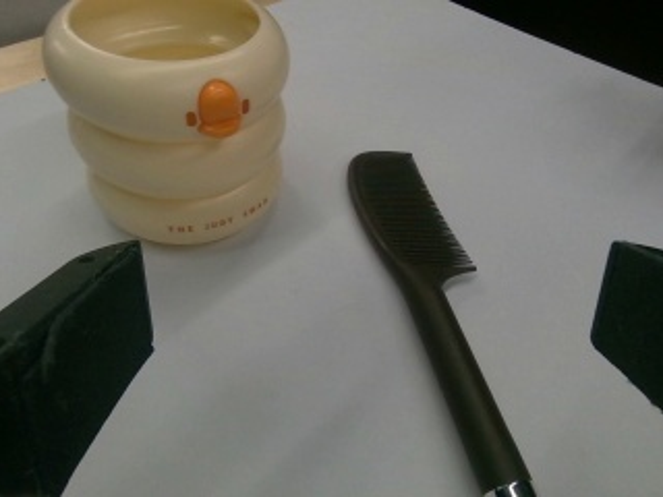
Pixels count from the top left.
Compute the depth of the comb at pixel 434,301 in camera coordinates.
Looks like 21.6cm.
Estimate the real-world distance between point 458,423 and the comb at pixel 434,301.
Best guess: 5.6cm.
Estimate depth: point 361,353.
Its depth is about 20.7cm.
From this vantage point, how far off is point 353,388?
Roughly 19.5cm.
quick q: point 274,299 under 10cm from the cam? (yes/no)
No.
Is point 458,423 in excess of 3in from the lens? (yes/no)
Yes.
